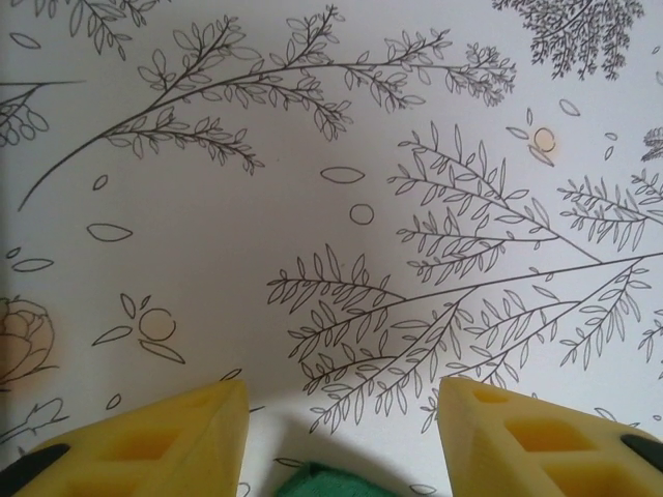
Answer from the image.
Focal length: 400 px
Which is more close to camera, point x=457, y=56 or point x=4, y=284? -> point x=4, y=284
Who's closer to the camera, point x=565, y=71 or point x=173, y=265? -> point x=173, y=265
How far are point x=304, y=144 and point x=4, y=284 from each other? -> 0.073 m
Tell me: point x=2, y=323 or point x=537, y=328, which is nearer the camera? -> point x=2, y=323
